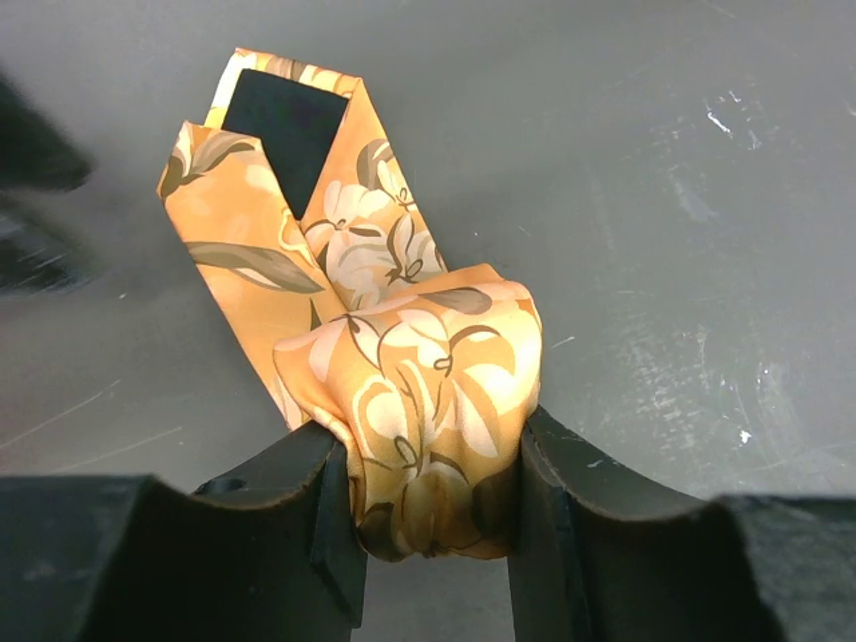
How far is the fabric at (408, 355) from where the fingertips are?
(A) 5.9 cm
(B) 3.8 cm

(A) 5.9 cm

